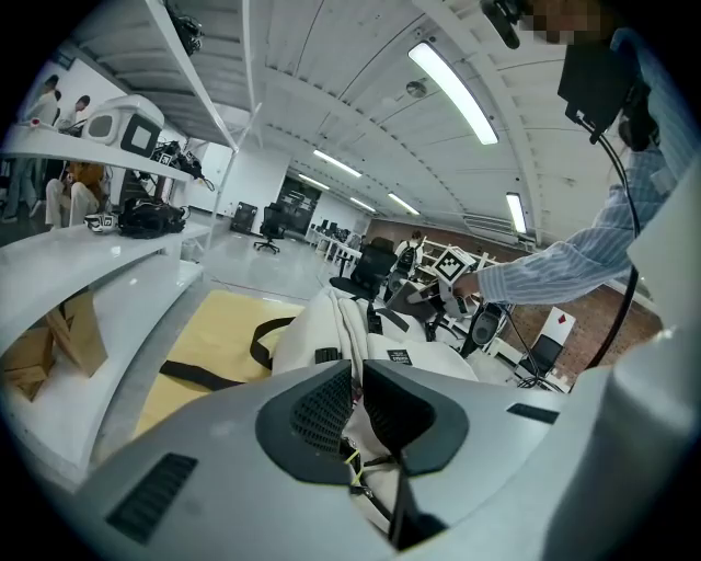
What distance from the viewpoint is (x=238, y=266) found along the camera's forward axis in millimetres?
2220

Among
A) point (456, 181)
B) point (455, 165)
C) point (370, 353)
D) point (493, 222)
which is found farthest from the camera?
point (493, 222)

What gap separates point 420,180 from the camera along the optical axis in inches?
130.54

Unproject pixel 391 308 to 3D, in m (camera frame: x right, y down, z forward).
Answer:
(0.114, 0.087, 0.491)

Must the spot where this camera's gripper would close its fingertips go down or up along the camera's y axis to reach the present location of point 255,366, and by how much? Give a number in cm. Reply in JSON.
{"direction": "down", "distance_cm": 8.6}

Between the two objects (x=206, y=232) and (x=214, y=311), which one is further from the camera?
(x=206, y=232)

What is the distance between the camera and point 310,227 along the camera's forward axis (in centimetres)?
498.6

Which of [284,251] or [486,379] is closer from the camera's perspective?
[486,379]

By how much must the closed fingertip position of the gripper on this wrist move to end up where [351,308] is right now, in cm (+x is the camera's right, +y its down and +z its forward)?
(-1.3, -0.2, 18.4)

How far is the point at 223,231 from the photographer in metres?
3.500

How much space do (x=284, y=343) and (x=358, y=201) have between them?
5.430 m

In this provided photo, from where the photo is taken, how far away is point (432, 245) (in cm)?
457.3

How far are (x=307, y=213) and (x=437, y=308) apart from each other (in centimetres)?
535.7

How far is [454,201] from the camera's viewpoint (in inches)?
135.18

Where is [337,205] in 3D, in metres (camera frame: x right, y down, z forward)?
(-0.506, -2.356, 4.984)

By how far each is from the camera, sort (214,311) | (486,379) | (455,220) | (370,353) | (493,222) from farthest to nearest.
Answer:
(455,220), (493,222), (486,379), (214,311), (370,353)

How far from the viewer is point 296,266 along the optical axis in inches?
132.12

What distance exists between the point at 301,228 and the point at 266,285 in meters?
3.425

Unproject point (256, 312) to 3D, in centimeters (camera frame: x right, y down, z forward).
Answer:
(-22.8, 7.8, 35.4)

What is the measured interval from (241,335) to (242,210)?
17.274 feet

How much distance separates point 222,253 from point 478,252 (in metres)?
5.635

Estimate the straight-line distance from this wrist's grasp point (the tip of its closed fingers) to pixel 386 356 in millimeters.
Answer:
140

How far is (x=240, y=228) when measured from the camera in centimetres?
415.4

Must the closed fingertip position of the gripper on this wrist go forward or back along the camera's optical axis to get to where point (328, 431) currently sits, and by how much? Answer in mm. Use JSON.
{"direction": "back", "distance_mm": 36}

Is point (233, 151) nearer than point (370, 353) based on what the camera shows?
No

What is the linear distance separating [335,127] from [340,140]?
0.428 m

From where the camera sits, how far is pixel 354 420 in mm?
173
